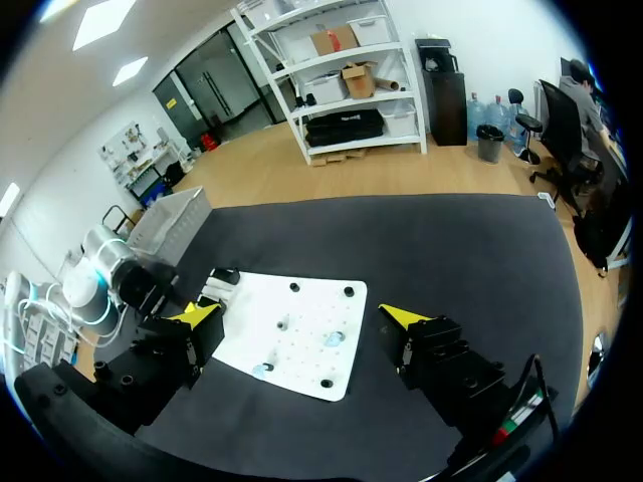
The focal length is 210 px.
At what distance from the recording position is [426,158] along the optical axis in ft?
5.07

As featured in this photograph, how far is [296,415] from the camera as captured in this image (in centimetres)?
18.6

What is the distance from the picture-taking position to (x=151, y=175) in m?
3.29

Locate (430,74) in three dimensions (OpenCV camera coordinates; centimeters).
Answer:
(100.2, -131.1, 114.8)

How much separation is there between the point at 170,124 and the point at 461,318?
550.7 cm

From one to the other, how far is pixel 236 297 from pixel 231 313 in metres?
0.03

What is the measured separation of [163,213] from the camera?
68.6 cm

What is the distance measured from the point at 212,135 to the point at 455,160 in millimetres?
4445

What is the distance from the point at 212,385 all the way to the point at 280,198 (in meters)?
1.73

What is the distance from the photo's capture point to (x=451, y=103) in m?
1.25

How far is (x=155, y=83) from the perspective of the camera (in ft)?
9.54

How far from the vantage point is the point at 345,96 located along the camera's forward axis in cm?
145.6

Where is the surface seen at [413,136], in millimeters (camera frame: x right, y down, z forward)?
(923, -865, 1557)

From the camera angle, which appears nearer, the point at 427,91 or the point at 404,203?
the point at 404,203

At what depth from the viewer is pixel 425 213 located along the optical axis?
31.3cm

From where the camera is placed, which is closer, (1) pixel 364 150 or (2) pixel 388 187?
(2) pixel 388 187

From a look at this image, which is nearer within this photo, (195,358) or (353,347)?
(195,358)
